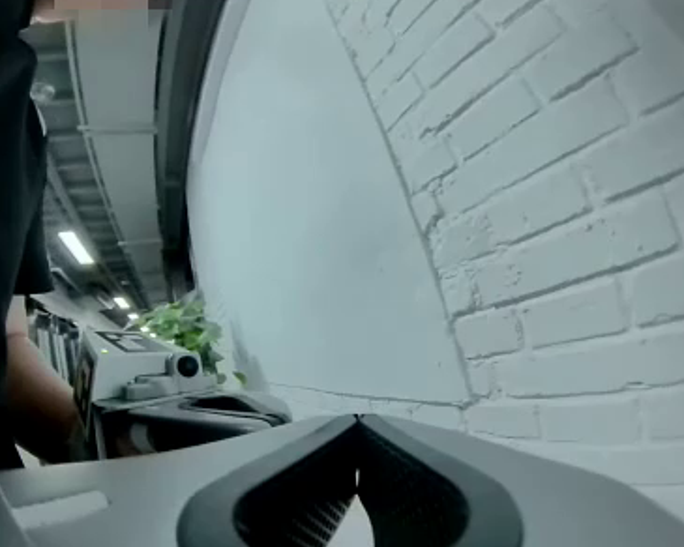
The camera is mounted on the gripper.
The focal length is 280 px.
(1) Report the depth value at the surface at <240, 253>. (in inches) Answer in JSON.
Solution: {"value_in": 48.1}
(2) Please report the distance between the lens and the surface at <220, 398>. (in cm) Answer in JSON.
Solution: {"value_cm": 19.0}
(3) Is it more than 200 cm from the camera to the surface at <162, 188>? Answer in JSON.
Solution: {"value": true}
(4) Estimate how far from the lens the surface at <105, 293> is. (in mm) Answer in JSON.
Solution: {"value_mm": 4489}
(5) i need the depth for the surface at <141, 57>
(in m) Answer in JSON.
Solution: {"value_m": 1.246}
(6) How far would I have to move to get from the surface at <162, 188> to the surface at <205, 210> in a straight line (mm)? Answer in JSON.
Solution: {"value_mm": 1356}
